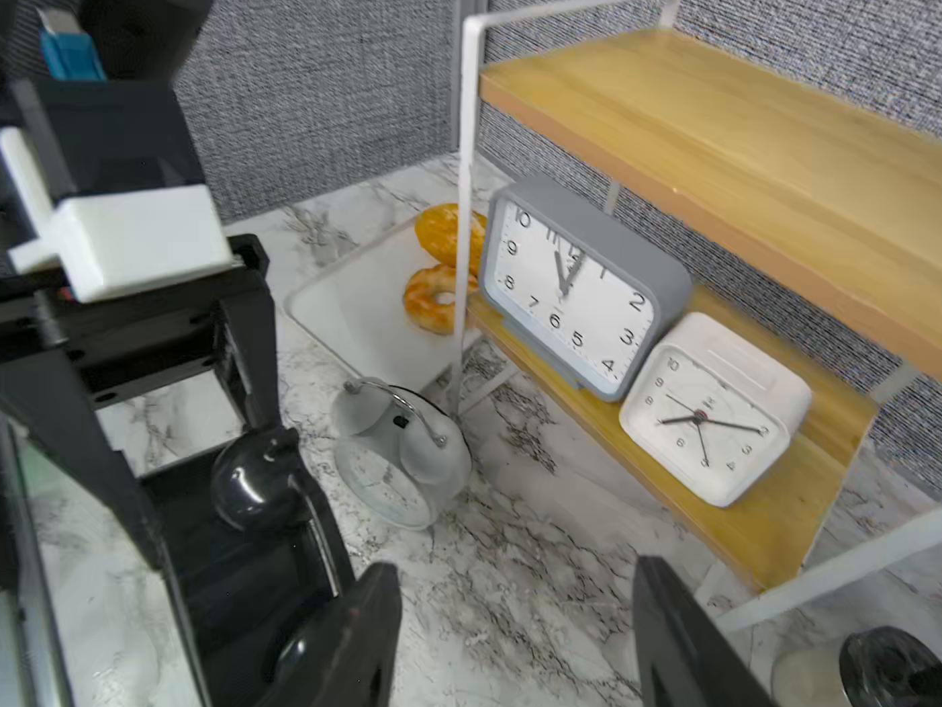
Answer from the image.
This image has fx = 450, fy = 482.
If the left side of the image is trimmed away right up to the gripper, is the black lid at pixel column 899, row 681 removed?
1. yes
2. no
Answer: 2
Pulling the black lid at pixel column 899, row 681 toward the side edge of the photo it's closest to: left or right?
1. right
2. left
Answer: 1
